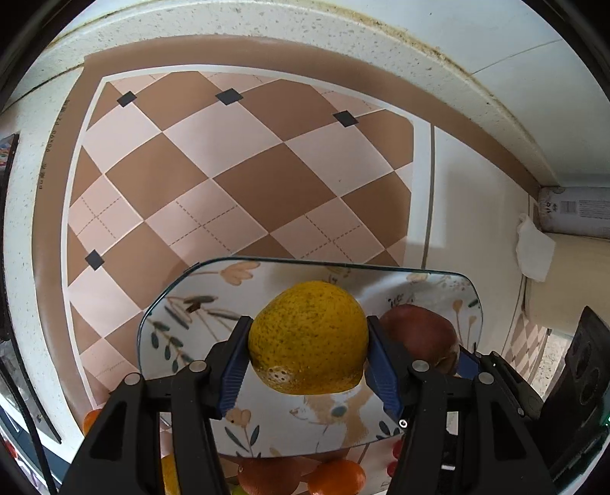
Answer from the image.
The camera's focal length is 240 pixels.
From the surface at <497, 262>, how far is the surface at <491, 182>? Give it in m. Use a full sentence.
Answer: distance from the surface at <497, 262> to the surface at <491, 182> is roughly 0.092 m
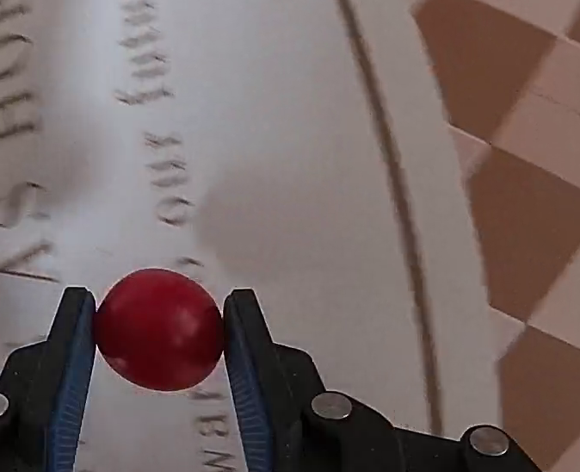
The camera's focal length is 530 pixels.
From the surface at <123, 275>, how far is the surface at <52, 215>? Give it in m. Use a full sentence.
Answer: distance from the surface at <123, 275> to the surface at <52, 215> is roughly 0.036 m
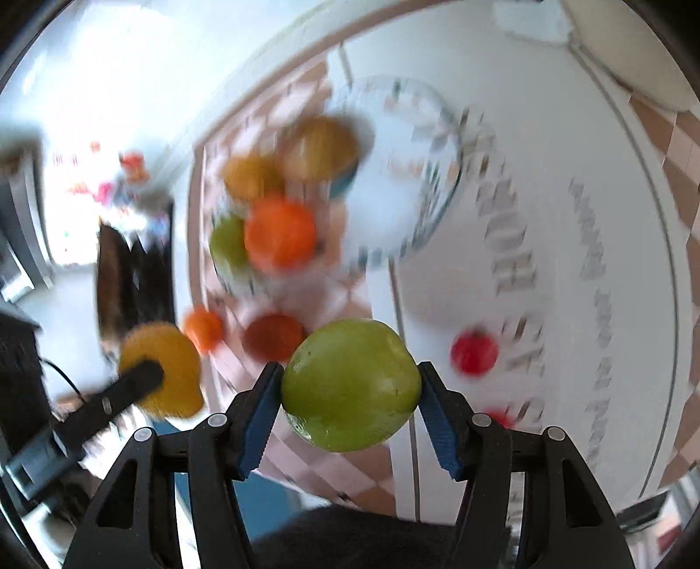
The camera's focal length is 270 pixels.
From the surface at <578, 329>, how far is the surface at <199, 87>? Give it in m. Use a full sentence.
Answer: distance from the surface at <578, 329> to the surface at <199, 87> is roughly 0.529 m
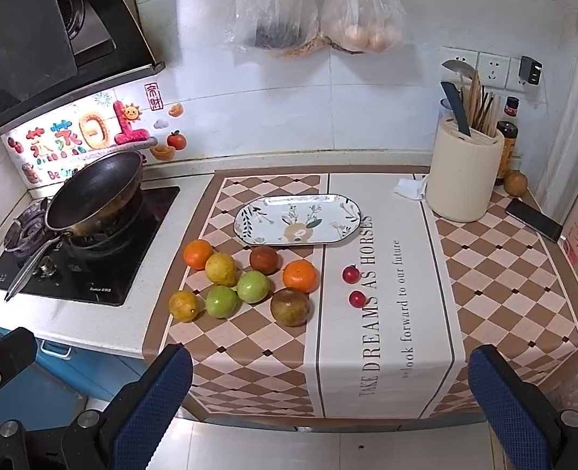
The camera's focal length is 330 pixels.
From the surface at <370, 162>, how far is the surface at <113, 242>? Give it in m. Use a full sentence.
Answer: distance from the surface at <370, 162> to the surface at <113, 242> is roughly 0.710 m
